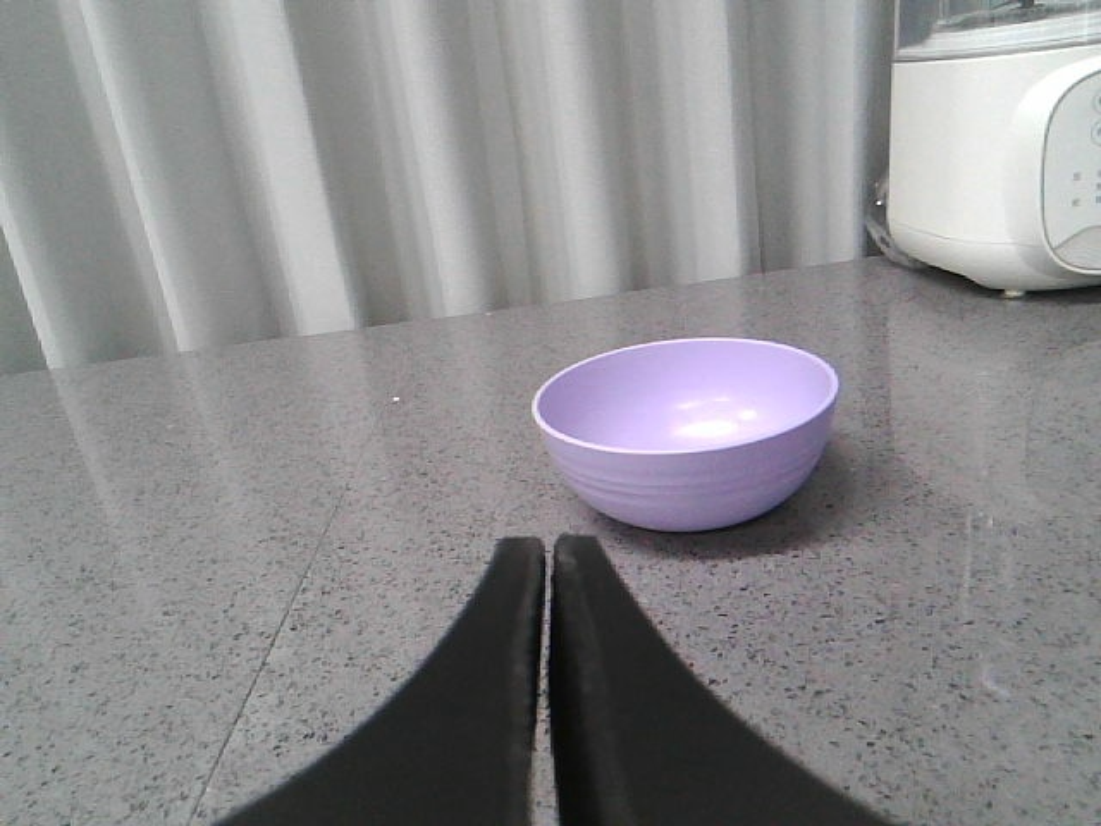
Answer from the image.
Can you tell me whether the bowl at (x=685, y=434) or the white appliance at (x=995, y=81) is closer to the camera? The bowl.
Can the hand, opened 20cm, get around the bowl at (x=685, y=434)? Yes.
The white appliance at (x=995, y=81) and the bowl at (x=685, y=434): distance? 33.9cm.
